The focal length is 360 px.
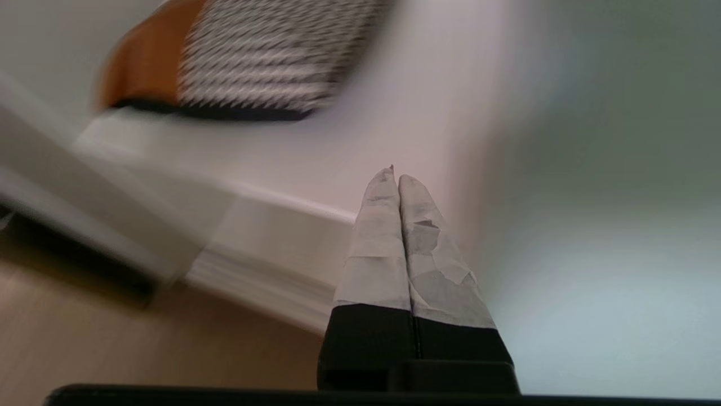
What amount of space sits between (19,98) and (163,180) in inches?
12.10

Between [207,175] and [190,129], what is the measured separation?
11.3cm

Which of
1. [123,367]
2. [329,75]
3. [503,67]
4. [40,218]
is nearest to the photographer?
[329,75]

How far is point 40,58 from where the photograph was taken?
58.1 centimetres

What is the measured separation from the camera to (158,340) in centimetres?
102.8

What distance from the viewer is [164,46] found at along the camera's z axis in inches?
21.14

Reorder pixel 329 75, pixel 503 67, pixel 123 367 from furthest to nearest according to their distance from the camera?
1. pixel 123 367
2. pixel 503 67
3. pixel 329 75

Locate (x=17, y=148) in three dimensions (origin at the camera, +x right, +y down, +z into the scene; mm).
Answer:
(-576, -96, 600)

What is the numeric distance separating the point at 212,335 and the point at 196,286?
0.554ft

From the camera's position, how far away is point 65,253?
87.2 centimetres

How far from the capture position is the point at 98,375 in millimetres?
1003

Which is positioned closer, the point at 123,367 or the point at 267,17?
the point at 267,17

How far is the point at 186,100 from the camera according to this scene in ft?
1.74

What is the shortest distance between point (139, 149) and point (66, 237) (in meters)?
0.49

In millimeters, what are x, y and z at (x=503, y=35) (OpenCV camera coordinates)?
(234, -283, 602)

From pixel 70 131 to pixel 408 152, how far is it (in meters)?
0.61

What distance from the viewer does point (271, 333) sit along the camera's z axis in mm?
975

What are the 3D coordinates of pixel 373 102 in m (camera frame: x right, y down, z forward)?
(0.016, -0.160, 0.570)

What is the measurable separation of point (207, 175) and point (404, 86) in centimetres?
33.7

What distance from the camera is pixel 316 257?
98.0 cm

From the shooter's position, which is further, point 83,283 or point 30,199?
point 83,283

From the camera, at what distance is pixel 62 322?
3.676 ft

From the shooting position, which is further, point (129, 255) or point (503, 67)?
point (129, 255)
